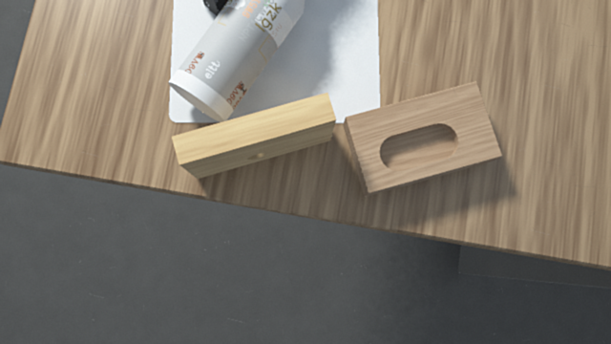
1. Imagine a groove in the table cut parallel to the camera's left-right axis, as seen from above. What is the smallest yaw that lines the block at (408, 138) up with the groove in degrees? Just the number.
16
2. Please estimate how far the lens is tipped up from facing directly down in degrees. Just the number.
9
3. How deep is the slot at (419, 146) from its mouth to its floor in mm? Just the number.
13
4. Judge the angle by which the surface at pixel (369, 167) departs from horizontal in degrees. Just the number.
0
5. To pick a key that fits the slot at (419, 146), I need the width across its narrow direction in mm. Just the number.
36
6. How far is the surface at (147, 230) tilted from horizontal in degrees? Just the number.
0
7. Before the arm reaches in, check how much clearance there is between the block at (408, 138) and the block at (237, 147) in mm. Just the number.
17
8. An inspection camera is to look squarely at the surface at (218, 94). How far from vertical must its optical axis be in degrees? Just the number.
38
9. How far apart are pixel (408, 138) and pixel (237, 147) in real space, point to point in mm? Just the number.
179
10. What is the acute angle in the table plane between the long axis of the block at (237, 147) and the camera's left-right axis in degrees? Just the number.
17
